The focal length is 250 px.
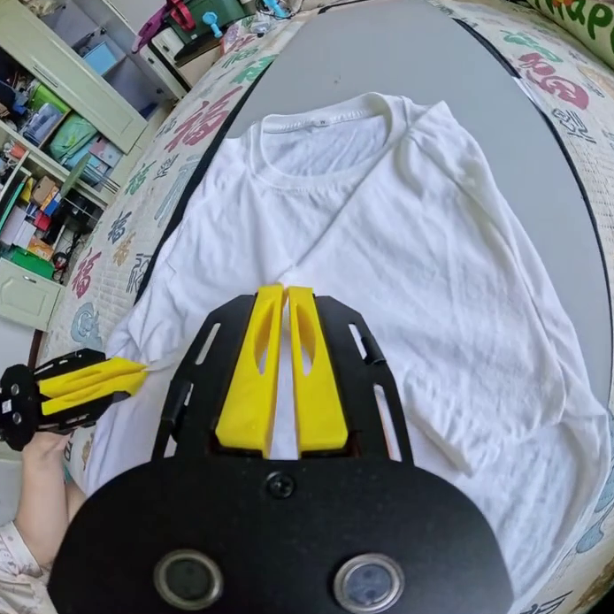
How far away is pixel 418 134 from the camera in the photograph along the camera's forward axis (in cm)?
30.8

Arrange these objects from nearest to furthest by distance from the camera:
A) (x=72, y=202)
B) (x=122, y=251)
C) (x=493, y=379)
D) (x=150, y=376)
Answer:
(x=493, y=379) < (x=150, y=376) < (x=122, y=251) < (x=72, y=202)

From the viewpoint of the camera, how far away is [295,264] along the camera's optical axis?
31.3 cm

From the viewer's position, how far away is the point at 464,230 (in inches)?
9.80

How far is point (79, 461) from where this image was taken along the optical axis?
0.369 meters

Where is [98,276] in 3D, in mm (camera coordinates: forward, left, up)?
(575, 618, 86)

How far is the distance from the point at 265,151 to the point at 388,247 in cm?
32.1

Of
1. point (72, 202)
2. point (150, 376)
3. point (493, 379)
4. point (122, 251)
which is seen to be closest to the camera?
point (493, 379)

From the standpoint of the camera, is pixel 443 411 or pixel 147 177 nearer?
pixel 443 411

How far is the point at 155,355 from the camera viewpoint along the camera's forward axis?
321 mm

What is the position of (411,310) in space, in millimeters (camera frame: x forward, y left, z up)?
(245, -108, -5)

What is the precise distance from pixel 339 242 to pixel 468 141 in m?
0.259

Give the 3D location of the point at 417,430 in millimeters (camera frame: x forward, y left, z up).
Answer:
(201, -101, -111)

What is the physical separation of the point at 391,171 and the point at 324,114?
217 millimetres

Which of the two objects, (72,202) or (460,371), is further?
(72,202)

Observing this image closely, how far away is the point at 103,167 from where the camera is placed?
7.347 feet

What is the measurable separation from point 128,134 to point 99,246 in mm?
3063

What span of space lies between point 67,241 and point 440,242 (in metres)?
4.254

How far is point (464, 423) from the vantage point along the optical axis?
0.184 meters

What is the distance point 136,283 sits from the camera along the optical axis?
468 millimetres

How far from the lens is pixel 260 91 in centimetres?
55.5

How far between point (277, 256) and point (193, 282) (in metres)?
0.151
